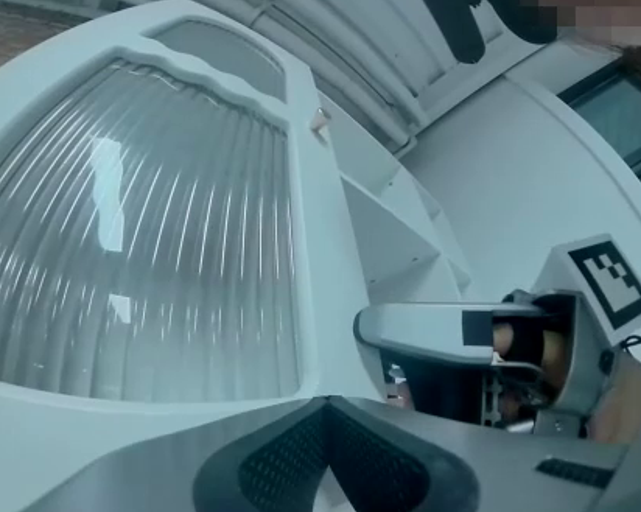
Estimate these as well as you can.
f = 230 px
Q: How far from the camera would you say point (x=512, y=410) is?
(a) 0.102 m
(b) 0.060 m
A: a
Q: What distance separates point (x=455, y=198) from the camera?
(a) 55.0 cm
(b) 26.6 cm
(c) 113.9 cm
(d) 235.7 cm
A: c
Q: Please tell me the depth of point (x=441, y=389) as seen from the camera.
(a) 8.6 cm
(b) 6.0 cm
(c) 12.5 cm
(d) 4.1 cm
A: c
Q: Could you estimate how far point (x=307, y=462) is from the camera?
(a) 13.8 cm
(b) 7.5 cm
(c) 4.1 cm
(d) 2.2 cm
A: b
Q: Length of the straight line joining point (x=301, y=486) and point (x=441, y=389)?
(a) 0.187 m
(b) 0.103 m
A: b
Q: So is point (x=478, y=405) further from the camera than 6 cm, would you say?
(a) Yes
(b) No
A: a
